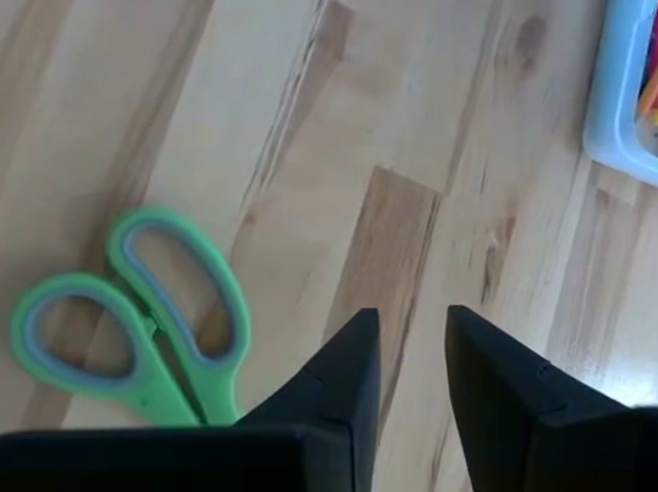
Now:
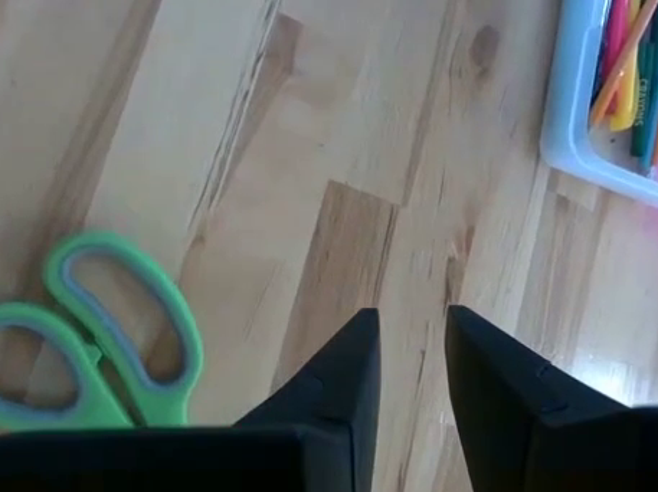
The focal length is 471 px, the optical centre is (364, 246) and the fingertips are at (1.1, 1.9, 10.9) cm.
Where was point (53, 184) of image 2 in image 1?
[116, 160]
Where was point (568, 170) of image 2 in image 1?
[610, 164]
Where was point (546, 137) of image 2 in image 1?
[589, 130]
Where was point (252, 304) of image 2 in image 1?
[298, 286]
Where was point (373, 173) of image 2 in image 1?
[418, 160]
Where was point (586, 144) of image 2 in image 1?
[632, 136]
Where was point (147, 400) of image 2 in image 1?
[197, 374]
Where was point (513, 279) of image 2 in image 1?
[551, 272]
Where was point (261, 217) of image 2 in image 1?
[309, 200]
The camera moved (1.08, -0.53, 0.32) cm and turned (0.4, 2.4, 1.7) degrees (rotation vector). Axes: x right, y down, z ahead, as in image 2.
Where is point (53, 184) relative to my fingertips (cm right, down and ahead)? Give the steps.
In image 1: (116, 160)
Lens distortion: small
With the camera's turn undone = (116, 160) rotated by (-0.4, -2.4, -1.7) degrees = (88, 169)
Parallax in x = 88 - 53 = 35 px
Pixels from centre = 88 - 364 = -276 px
Depth = (focal length * move right - pixels from centre * move ahead) / parallax = (471 * 1.08 - (-276) * 0.32) / 35 = (508.68 - (-88.32)) / 35 = 597 / 35 = 17.1 cm
Right of the camera = (x - centre x) * depth / focal length = (53 - 364) * 17.1 / 471 = -11.3 cm
Down from the camera = (y - centre y) * depth / focal length = (184 - 246) * 17.1 / 471 = -2.3 cm
Offset = (right, down, depth) - fingertips = (-11.3, -2.3, 17.1) - (1.1, 1.9, 10.9) = (-12.4, -4.2, 6.2) cm
Between the fingers? no
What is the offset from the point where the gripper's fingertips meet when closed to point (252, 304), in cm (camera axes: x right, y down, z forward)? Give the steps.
In image 1: (298, 286)
Lens distortion: small
With the camera's turn undone = (298, 286) rotated by (-0.4, -2.4, -1.7) degrees = (279, 292)
Parallax in x = 279 - 252 = 27 px
Pixels from centre = 279 - 364 = -85 px
Depth = (focal length * move right - pixels from centre * move ahead) / parallax = (471 * 1.08 - (-85) * 0.32) / 27 = (508.68 - (-27.2)) / 27 = 535.88 / 27 = 19.8 cm
Right of the camera = (x - centre x) * depth / focal length = (252 - 364) * 19.8 / 471 = -4.7 cm
Down from the camera = (y - centre y) * depth / focal length = (304 - 246) * 19.8 / 471 = 2.4 cm
Offset = (right, down, depth) - fingertips = (-4.7, 2.4, 19.8) - (1.1, 1.9, 10.9) = (-5.8, 0.5, 8.9) cm
Between the fingers? no
